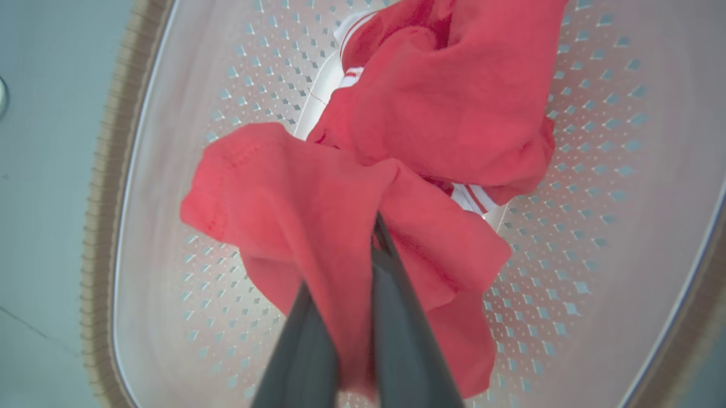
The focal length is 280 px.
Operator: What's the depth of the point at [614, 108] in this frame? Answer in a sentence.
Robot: The distance from the camera to the point at [614, 108] comes out to 13.6 cm.
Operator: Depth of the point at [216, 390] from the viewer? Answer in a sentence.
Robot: Seen from the camera, the point at [216, 390] lies at a depth of 15.7 cm.
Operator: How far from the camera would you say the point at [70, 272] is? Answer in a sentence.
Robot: Looking through the camera, the point at [70, 272] is about 32.0 cm away.
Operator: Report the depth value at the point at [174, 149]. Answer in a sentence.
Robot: The point at [174, 149] appears at a camera distance of 14.6 cm.
